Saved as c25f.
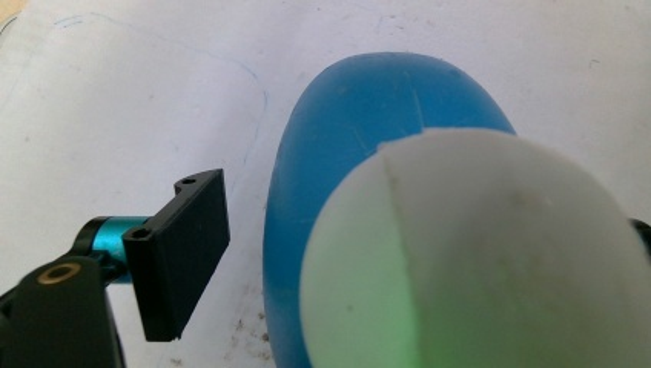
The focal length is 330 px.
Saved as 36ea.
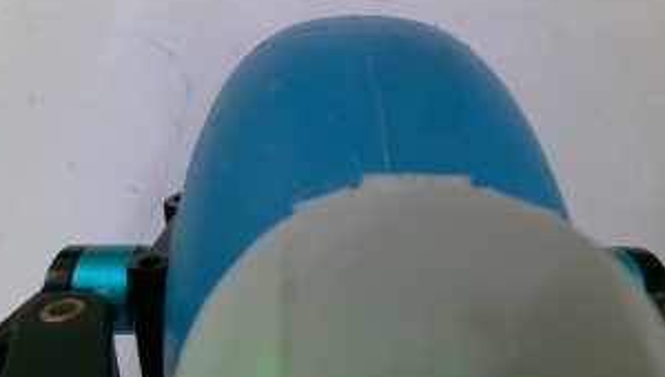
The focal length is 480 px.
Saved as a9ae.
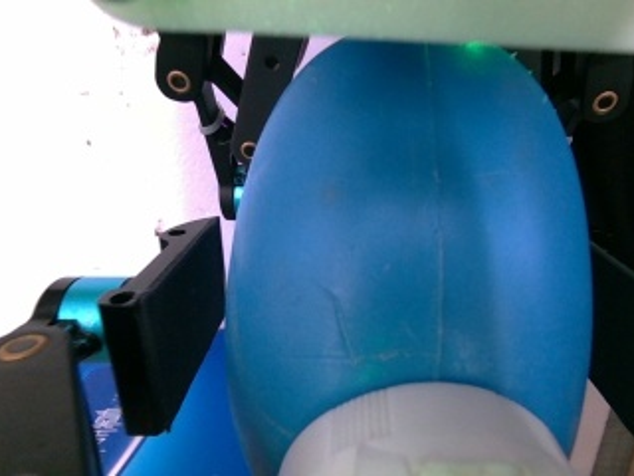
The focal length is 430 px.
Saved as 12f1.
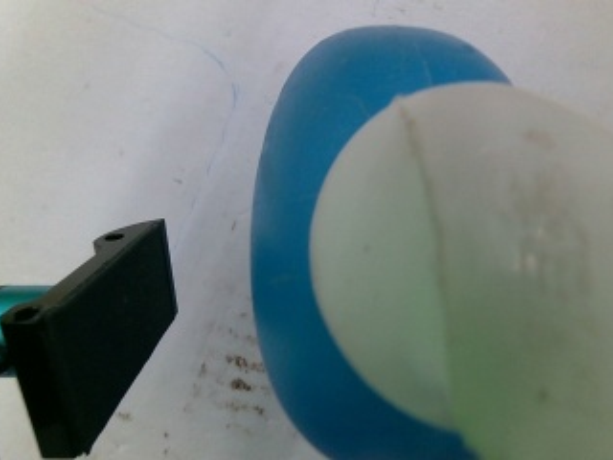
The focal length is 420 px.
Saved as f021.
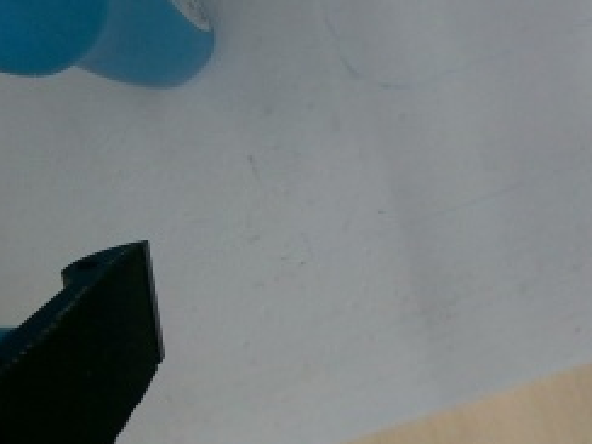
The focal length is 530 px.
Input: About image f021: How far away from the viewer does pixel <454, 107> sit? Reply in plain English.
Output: Pixel <454, 107> lies at roughly 11.0 inches from the camera.
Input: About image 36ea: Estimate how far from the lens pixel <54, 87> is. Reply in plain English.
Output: Along the camera's viewing axis, pixel <54, 87> is 9.4 inches out.
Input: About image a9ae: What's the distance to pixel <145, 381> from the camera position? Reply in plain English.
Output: The picture puts pixel <145, 381> at a depth of 3.0 inches.
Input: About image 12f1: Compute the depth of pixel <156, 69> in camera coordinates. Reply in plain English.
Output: The picture puts pixel <156, 69> at a depth of 9.3 inches.
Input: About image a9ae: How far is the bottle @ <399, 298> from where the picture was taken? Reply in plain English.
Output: Seen from the camera, the bottle @ <399, 298> lies at a depth of 2.3 inches.
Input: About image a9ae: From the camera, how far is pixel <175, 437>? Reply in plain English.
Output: By my estimate, pixel <175, 437> is 9.4 inches from the camera.
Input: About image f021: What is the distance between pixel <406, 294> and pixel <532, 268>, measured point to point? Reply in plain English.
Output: Pixel <406, 294> and pixel <532, 268> are 3.0 inches apart.
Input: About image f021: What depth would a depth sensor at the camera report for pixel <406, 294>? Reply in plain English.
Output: The estimated depth of pixel <406, 294> from the camera is 12.0 inches.
